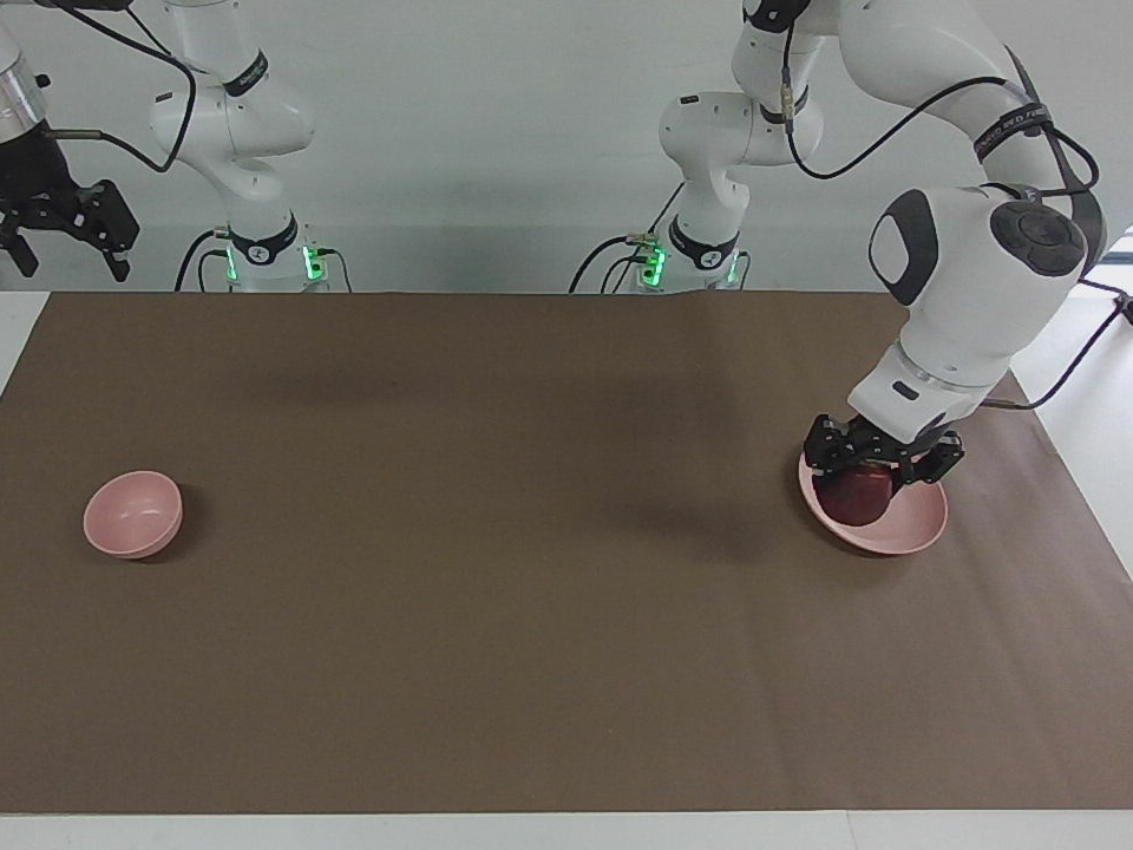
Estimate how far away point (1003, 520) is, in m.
0.997
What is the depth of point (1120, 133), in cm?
173.6
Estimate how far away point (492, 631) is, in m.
0.894
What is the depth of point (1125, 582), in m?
0.950
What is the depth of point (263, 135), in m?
1.116
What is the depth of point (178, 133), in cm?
110.0
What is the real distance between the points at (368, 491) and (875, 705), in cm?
67.8
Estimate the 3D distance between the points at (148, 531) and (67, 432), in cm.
23.1
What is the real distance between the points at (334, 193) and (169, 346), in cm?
82.2
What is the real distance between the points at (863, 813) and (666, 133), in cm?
95.2
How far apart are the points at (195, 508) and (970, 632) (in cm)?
101.2
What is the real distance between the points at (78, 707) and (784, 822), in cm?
79.6
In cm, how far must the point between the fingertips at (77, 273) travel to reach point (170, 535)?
36.8
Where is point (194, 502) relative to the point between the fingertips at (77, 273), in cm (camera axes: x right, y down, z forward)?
0.8, 25.4, 28.1
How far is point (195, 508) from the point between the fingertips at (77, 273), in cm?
38.0
